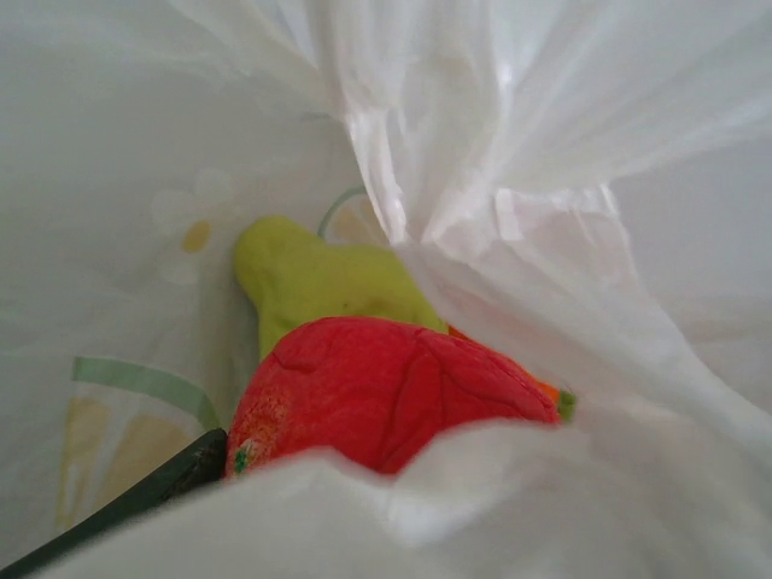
From the jaws, how far left or right is the red fruit at x=386, y=392? Answer: left 0.1 cm
Do you know how far the fingertips are from the green pear-shaped fruit at x=320, y=285? Answer: 6.6 cm
